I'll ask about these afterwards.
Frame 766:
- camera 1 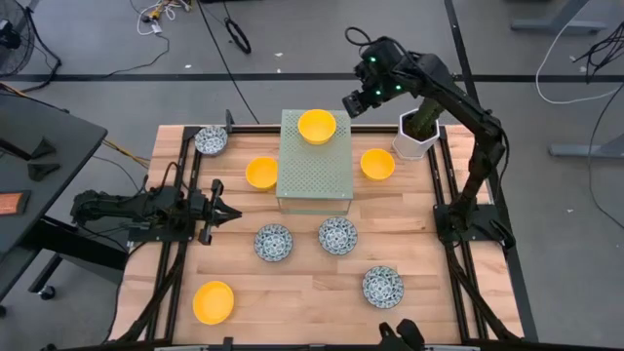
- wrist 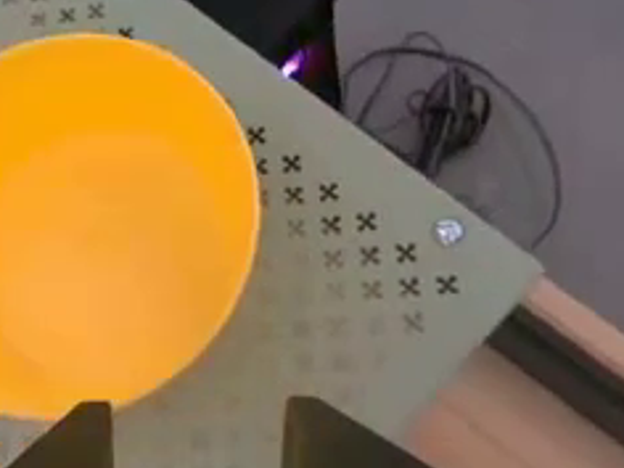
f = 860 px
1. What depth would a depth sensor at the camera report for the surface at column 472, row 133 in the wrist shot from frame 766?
1321 millimetres
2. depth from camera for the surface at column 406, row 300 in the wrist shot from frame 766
282 millimetres
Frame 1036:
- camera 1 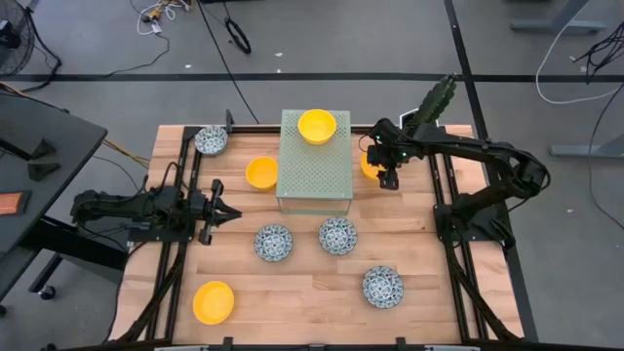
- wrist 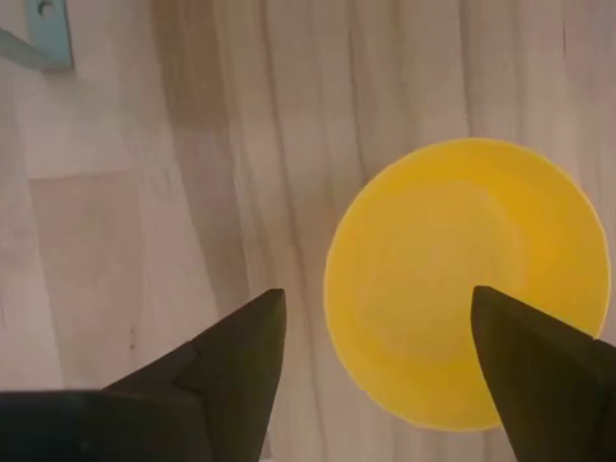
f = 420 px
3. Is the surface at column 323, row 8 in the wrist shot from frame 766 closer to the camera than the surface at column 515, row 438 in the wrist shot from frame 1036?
No
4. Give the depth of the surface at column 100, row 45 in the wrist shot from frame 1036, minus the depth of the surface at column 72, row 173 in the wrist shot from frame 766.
-87 millimetres
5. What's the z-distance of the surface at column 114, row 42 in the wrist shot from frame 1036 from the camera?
196 millimetres
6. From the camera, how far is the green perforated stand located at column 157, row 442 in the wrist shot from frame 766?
270 millimetres
